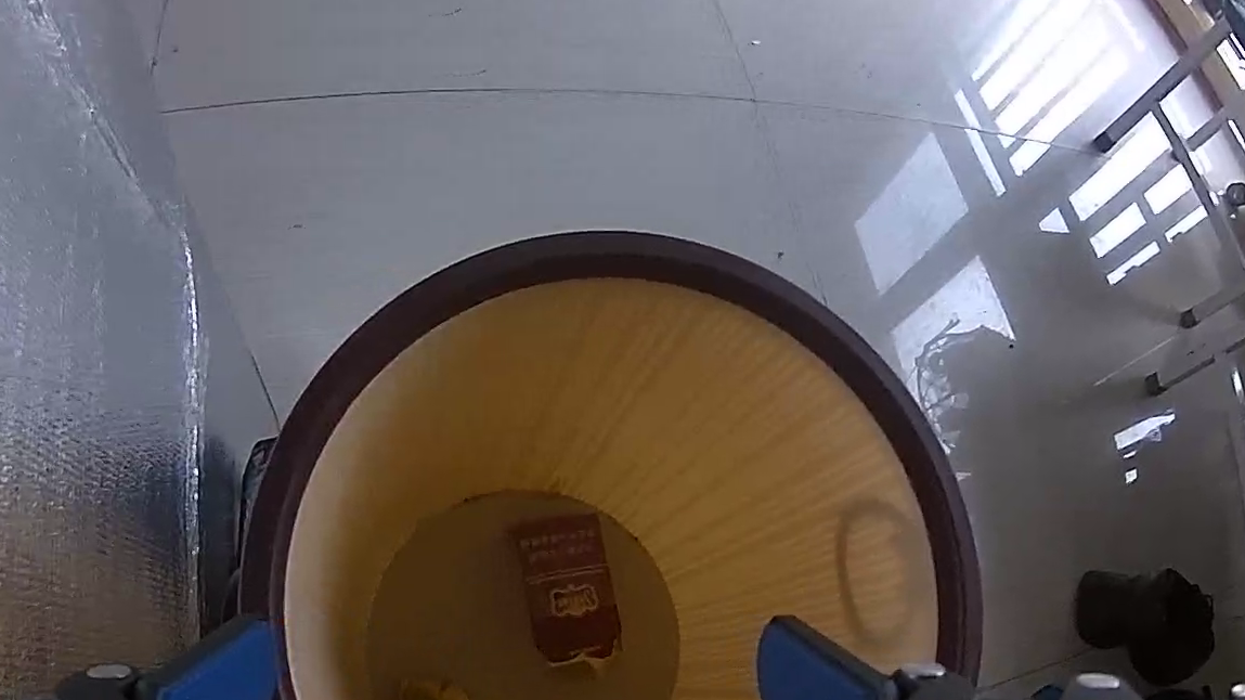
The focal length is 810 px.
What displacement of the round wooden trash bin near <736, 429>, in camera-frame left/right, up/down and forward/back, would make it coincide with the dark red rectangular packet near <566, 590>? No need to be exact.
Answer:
left 64 mm, down 93 mm, forward 135 mm
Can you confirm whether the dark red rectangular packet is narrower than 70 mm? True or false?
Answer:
true
